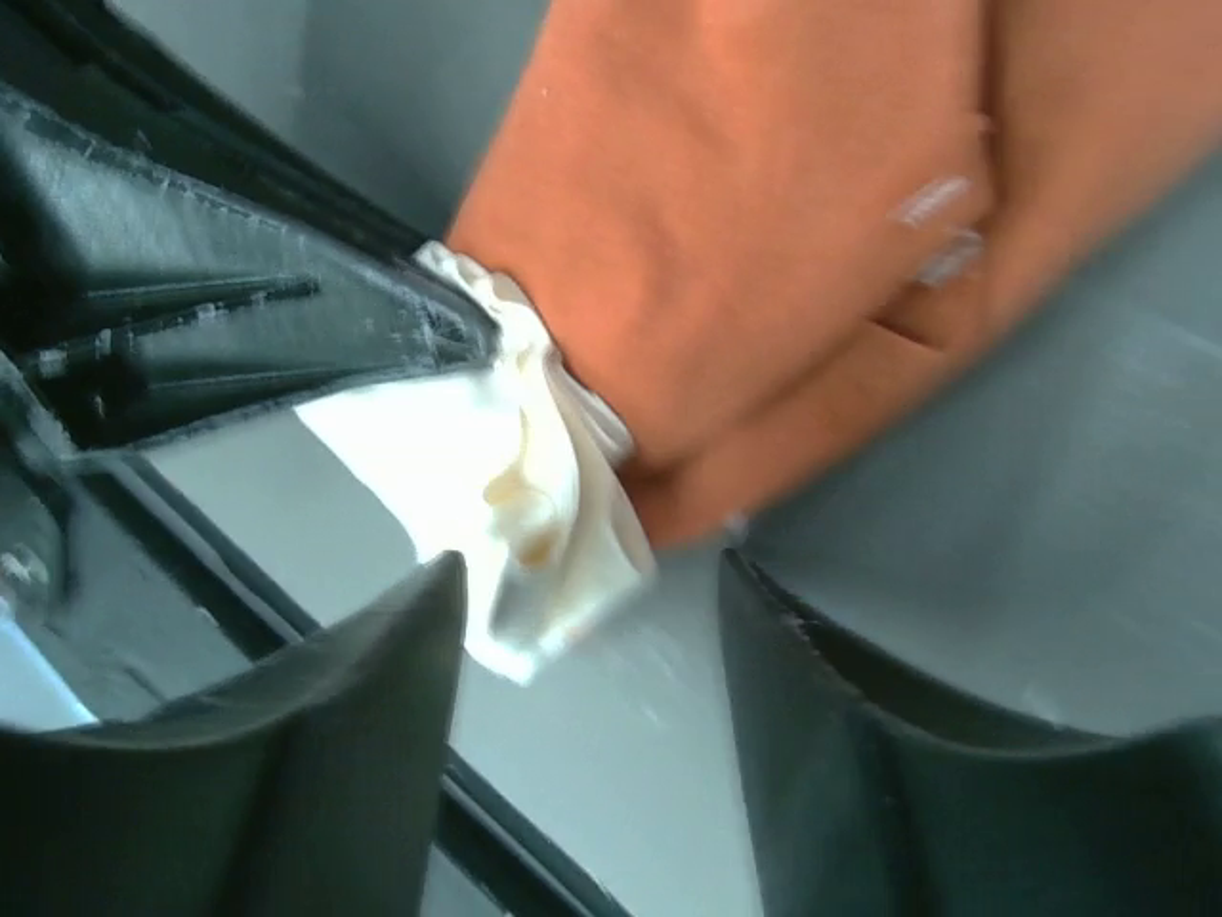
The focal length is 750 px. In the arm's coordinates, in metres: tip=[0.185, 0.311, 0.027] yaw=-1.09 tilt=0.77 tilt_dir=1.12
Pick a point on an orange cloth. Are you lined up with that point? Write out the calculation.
Orange cloth: at (718, 190)
Going straight down, the gripper lands at: (592, 566)
Gap right in the image ≈ 0.026 m
Gap up in the image ≈ 0.069 m
Image right, in the arm's axes = (cos(yaw), sin(yaw)) = (cos(-1.09), sin(-1.09)) = (0.462, -0.887)
Image up, in the arm's axes = (-sin(yaw), cos(yaw)) = (0.887, 0.462)
Move = gap right * image right + gap up * image up = 0.026 * (0.462, -0.887) + 0.069 * (0.887, 0.462) = (0.073, 0.009) m
Goal = tip + move = (0.185, 0.311) + (0.073, 0.009) = (0.258, 0.320) m
Length of the move = sqrt(0.073^2 + 0.009^2) = 0.074 m
Lined up (within 0.02 m)? 0.074 >= 0.02, so no
